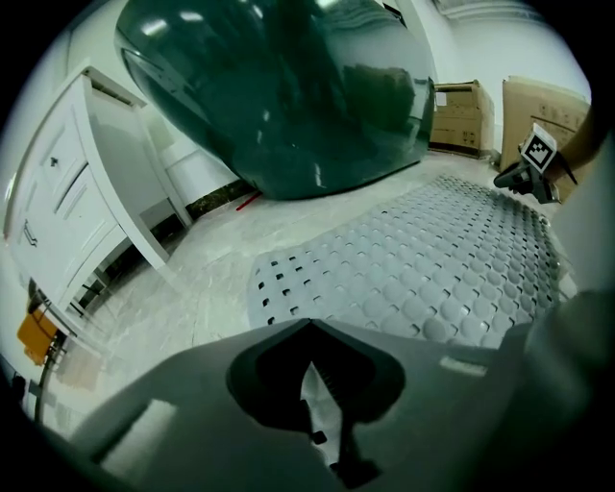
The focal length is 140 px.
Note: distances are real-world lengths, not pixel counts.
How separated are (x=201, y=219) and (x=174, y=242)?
0.617ft

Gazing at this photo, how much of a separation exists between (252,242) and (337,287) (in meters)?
0.220

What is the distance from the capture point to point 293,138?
284 millimetres

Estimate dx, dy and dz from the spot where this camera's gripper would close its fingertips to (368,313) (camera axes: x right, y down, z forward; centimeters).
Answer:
(5.2, 1.5, 2.4)

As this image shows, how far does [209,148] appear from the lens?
0.309 m

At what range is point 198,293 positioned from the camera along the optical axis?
0.218m

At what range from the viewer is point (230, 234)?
0.377m

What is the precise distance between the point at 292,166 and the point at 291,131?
0.089m

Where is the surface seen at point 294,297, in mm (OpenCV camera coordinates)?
(-18, 62, 171)

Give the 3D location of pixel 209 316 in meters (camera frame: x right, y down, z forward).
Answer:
(-0.147, 0.102, 0.175)

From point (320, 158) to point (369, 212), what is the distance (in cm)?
17.8

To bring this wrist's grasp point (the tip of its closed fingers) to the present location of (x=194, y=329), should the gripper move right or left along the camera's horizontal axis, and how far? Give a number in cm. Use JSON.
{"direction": "left", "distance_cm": 17.4}

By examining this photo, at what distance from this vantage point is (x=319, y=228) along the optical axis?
283 millimetres

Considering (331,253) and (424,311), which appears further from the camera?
(331,253)

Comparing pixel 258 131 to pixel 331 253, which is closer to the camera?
pixel 331 253

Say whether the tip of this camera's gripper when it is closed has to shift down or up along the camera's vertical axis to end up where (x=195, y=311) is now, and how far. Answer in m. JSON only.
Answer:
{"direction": "down", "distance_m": 0.052}

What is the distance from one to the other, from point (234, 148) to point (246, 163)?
52 mm

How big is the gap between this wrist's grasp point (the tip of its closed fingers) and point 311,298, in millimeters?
55

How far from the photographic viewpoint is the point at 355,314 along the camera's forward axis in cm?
13.7

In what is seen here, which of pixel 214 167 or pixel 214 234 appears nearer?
pixel 214 234

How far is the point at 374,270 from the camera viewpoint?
0.562ft

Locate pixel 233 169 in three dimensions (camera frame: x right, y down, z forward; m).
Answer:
(-0.232, -0.234, 0.381)

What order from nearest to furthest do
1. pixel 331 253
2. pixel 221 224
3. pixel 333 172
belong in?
1. pixel 331 253
2. pixel 333 172
3. pixel 221 224

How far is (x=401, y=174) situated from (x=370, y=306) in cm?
51.8

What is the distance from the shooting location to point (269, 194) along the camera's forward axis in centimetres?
46.5

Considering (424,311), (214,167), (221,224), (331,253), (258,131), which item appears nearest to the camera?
(424,311)

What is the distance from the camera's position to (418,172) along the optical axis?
436 mm
